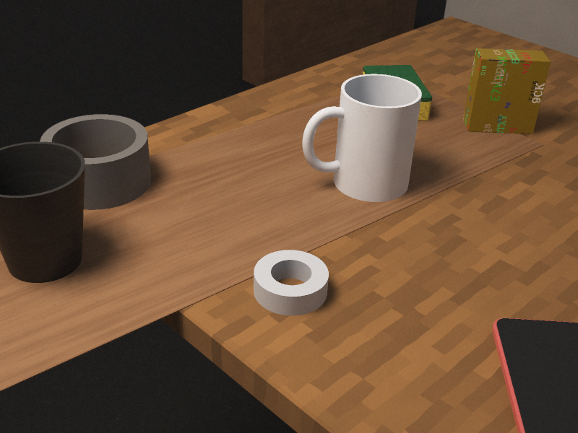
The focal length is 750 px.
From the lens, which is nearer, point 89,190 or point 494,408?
point 494,408

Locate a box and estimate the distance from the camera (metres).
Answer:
(506, 90), 0.806 metres

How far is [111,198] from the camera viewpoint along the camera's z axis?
0.678 metres

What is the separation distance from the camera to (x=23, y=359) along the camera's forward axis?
20.58 inches

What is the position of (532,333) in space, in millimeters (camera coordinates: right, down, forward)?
(180, 86, 554)

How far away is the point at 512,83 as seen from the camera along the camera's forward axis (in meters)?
0.801

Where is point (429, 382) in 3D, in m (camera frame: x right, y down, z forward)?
(0.098, 0.115, 0.520)

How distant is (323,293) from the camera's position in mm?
578

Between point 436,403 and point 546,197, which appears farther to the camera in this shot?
point 546,197

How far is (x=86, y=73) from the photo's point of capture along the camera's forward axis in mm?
2545

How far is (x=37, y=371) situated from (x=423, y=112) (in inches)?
20.24

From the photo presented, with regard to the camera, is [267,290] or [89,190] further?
[89,190]

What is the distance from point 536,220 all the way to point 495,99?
6.94 inches

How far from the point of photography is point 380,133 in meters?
0.667

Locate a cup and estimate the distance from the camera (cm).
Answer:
[43,217], 55.0 cm

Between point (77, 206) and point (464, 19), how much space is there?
770 mm

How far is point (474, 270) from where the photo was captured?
628 millimetres

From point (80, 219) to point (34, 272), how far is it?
54 mm

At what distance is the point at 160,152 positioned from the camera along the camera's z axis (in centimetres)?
77.2
